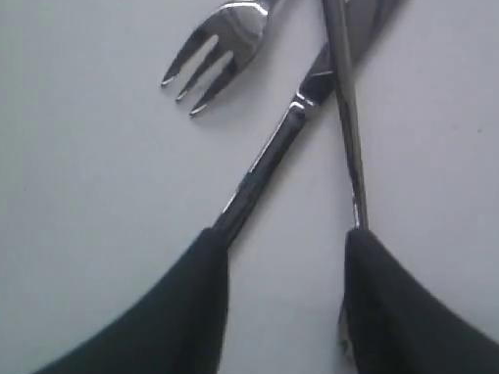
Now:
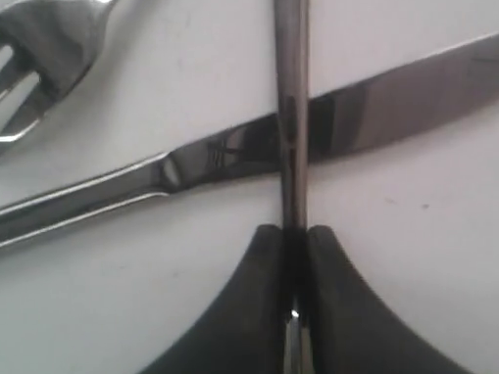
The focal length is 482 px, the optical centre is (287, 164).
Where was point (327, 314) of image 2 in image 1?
on the gripper
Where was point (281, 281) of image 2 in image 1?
on the gripper
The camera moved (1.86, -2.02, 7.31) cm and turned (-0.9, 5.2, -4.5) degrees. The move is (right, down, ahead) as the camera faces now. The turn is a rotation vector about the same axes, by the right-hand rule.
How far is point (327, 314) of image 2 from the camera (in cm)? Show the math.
Match in image 1: it moves with the camera, so can't triangulate
Depth ≈ 8.5 cm
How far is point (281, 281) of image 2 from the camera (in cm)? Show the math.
Match in image 1: it moves with the camera, so can't triangulate
Depth ≈ 10.6 cm
